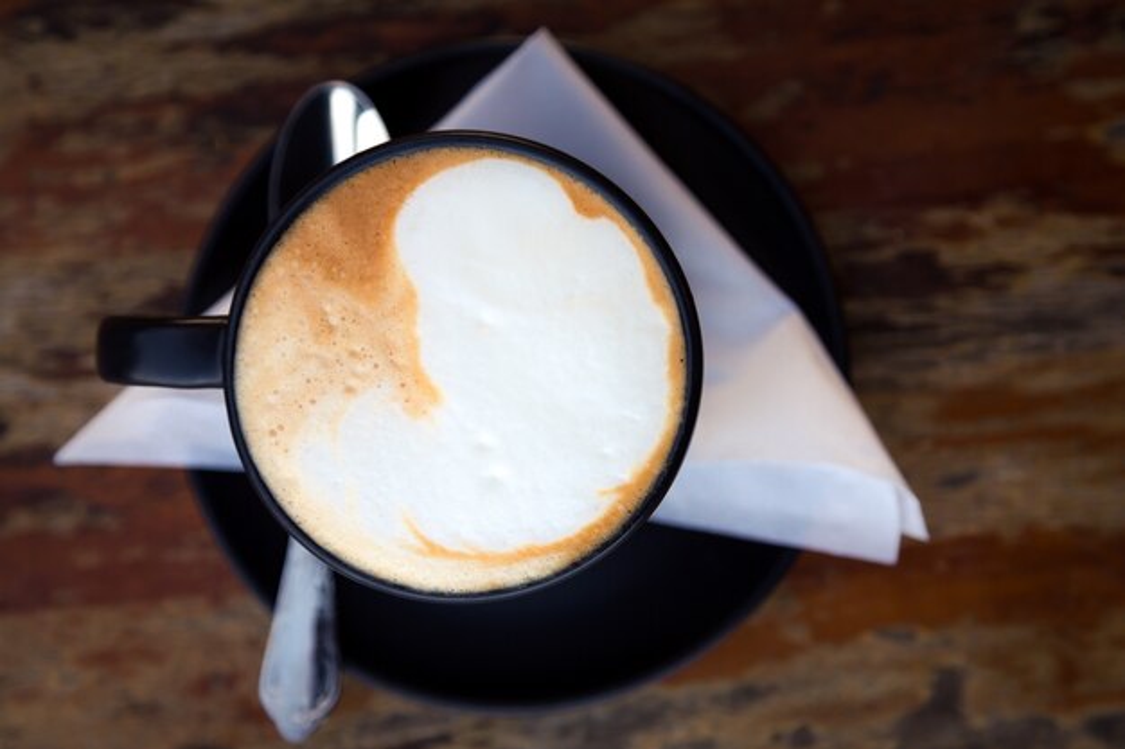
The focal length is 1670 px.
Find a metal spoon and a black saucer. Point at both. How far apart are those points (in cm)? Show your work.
Metal spoon: at (311, 577), depth ≈ 37.8 cm
Black saucer: at (656, 559), depth ≈ 39.0 cm
Difference in the image plane ≈ 7.9 cm
Depth difference = 39.0 - 37.8 = 1.2 cm
Distance = √(difference in the image plane² + depth difference²) = √(7.9² + 1.2²) = 8.0 cm
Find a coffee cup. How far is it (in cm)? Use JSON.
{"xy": [448, 363], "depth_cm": 34.0}
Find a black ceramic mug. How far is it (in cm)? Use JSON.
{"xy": [221, 342], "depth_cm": 33.6}
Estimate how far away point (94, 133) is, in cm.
41.7
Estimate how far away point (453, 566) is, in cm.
34.7
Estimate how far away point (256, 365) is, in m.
0.340
